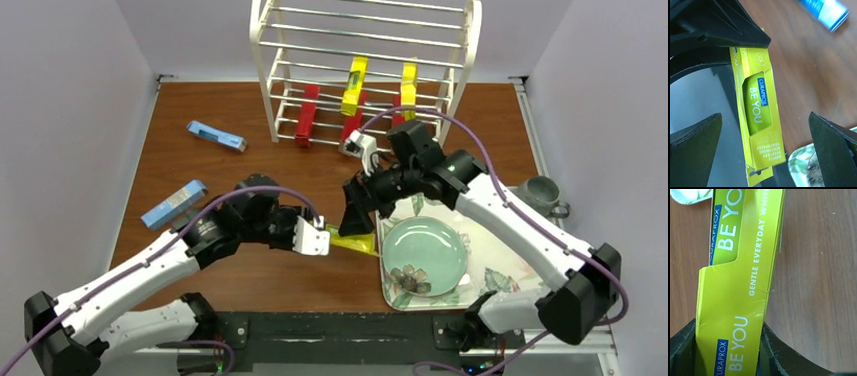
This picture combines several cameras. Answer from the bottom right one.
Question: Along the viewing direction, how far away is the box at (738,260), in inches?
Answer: 4.2 inches

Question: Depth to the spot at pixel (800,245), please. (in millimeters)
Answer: 300 millimeters

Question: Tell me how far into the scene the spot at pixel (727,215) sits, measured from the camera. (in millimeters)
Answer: 110 millimeters

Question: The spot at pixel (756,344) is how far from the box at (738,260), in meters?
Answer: 0.041 meters

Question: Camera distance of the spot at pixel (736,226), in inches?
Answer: 4.3 inches

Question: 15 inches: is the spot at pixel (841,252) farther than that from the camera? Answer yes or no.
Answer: no

